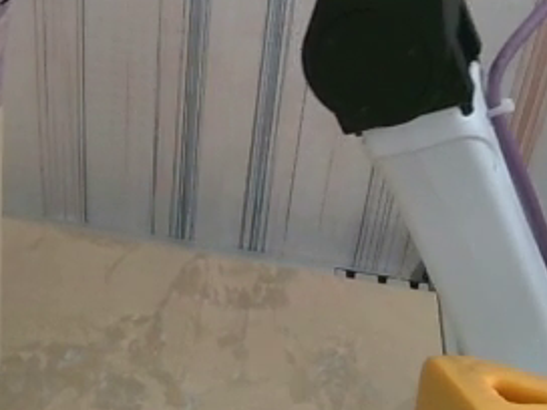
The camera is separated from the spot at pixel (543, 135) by twenty-nine inches.
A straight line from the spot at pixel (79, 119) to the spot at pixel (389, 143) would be eighteen inches long.
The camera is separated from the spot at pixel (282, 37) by twenty-seven inches.
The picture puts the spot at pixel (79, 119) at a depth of thirty inches.
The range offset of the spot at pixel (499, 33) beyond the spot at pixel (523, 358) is ten inches.
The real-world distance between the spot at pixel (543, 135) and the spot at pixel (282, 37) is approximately ten inches.
